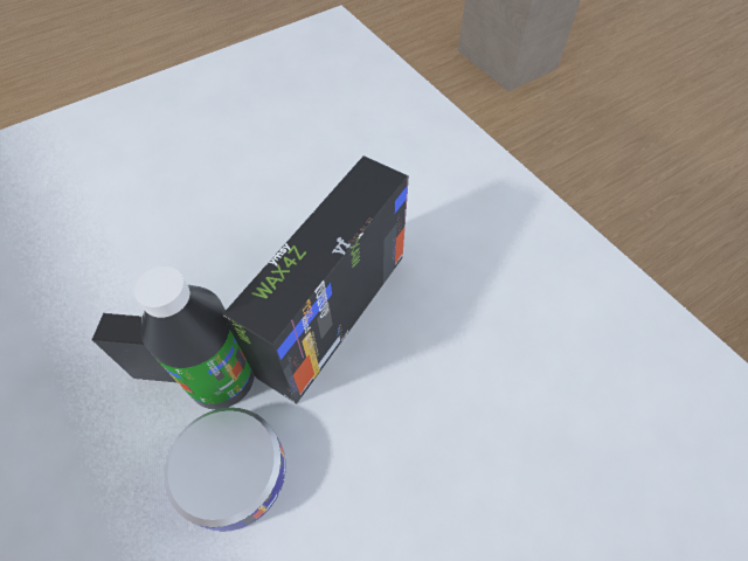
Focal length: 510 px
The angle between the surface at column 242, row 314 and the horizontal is 0°.
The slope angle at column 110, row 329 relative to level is 0°.
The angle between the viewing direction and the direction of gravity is 32°.
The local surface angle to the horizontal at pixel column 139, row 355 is 90°.
